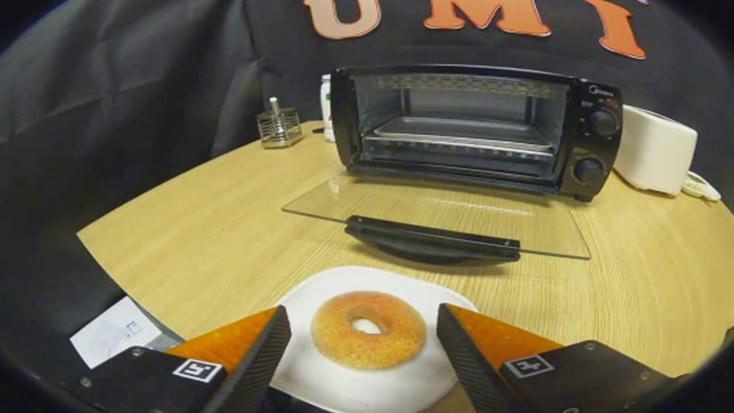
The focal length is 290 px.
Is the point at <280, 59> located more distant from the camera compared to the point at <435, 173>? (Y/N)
Y
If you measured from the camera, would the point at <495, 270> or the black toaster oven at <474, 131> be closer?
the point at <495, 270>
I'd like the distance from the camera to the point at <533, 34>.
21.0 in
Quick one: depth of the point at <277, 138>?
25.8 in
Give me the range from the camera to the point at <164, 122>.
29.4 in
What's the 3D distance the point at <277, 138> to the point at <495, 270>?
23.2 in
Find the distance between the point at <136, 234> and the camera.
13.7 in
